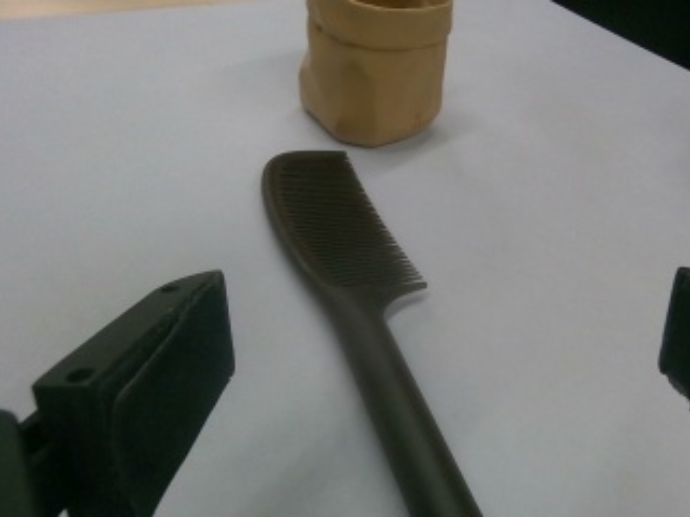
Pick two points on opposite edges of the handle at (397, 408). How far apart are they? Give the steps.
Actual span ≈ 1.9 cm
Edges: (371, 421), (421, 397)
Span in the image = √((421 − 371)² + (421 − 397)²) = 55 px
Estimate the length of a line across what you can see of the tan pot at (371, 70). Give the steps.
Actual span ≈ 7.9 cm
Edges: (300, 73), (443, 73)
Span in the image = 443 − 300 = 143 px
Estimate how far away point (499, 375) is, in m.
0.184
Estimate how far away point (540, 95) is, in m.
0.368
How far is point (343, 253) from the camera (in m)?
0.205
